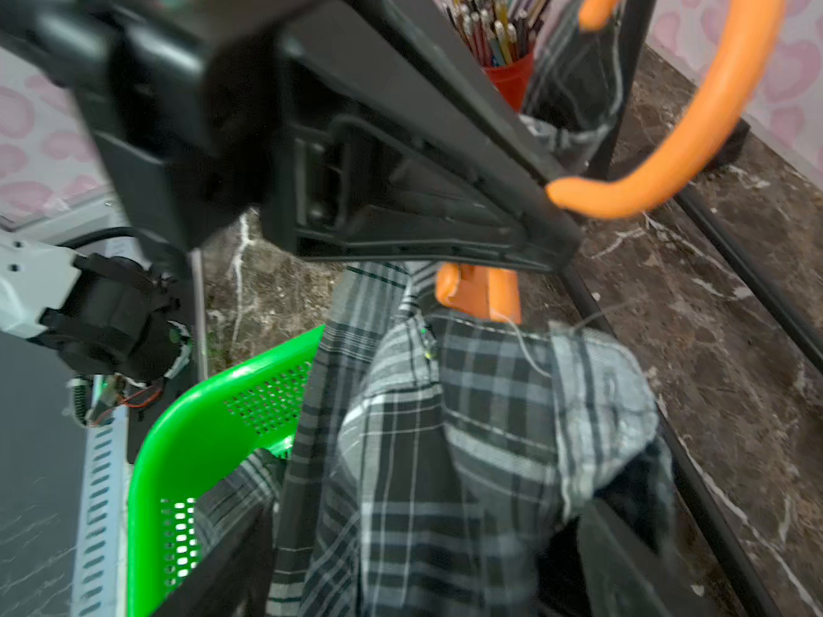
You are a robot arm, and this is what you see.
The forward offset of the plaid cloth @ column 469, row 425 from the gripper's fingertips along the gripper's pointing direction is 0.3 in.
